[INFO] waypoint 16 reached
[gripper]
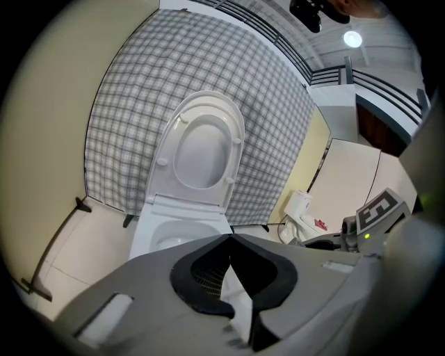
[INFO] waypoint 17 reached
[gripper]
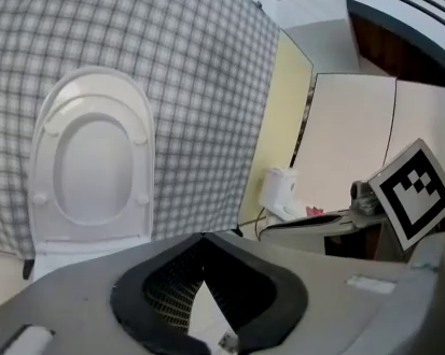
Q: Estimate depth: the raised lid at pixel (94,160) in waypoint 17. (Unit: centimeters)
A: 39.8 centimeters.
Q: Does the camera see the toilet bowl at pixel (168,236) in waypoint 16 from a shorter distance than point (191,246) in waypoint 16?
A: No.
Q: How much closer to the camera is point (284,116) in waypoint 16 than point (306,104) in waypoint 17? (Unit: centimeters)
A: 89.9 centimeters.
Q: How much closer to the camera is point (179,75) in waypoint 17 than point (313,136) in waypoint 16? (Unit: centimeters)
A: 40.7 centimeters.
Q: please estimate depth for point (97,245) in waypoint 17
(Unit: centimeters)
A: 40.9 centimeters.
